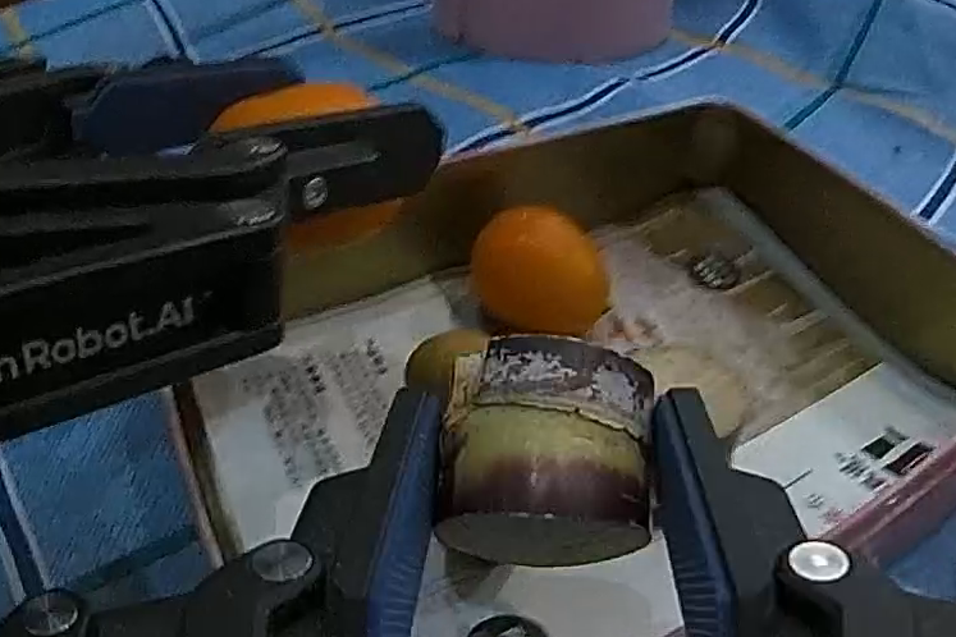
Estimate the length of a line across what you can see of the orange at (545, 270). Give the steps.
Real span ≈ 3.8 cm
Opposite edges: (471, 270), (605, 270)
Span in pixels = 605 − 471 = 134 px
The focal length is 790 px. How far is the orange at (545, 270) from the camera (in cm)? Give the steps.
Distance = focal length × real span ÷ span in pixels = 790 × 3.8 ÷ 134 = 22.4 cm
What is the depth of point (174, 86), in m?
0.16
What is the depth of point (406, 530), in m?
0.09
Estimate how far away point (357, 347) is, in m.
0.22
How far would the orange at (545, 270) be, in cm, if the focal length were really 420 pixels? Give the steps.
Distance = focal length × real span ÷ span in pixels = 420 × 3.8 ÷ 134 = 11.9 cm
